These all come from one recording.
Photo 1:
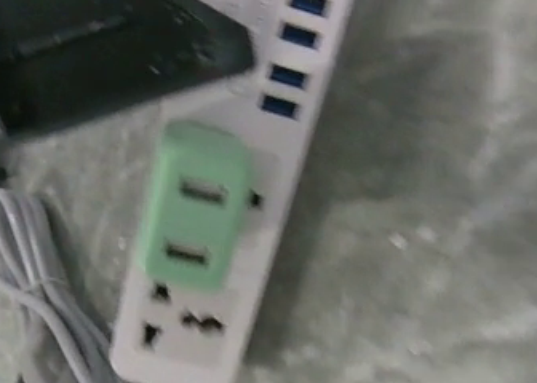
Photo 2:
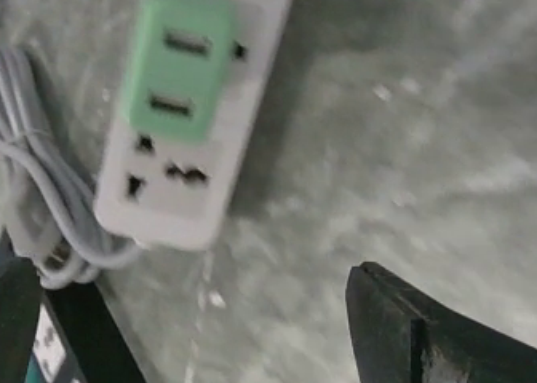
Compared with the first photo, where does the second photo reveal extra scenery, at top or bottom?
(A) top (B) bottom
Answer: (B)
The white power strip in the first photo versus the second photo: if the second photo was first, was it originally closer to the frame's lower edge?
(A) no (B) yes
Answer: (A)
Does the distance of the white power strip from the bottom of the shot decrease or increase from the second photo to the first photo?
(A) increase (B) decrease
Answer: (B)
